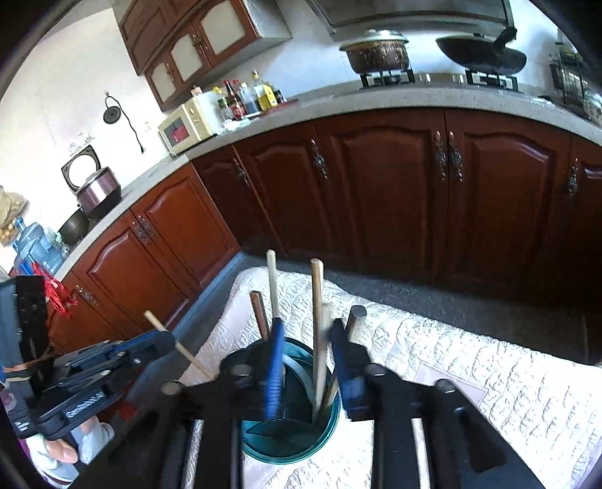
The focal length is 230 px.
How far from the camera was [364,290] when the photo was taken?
1.04 meters

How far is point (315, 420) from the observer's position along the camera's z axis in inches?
7.29

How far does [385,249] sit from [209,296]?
3.476 ft

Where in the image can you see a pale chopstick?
(324,345)

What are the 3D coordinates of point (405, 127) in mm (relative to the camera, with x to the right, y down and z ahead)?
(278, -381, 504)

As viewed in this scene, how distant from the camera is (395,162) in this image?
60.4 cm

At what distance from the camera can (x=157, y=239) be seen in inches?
40.07

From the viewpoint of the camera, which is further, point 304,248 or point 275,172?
point 304,248

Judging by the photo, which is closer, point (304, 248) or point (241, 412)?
point (241, 412)

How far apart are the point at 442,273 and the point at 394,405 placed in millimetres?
906

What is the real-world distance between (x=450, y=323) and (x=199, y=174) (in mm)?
1407

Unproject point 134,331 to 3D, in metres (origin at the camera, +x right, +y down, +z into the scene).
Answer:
(-0.904, 0.345, 0.967)

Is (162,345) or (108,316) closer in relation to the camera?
(162,345)

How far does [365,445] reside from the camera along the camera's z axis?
22.1cm

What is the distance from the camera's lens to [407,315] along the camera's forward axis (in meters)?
0.28

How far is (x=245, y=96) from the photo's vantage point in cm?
94.6

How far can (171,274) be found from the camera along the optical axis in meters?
1.12

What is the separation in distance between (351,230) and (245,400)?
0.88 meters
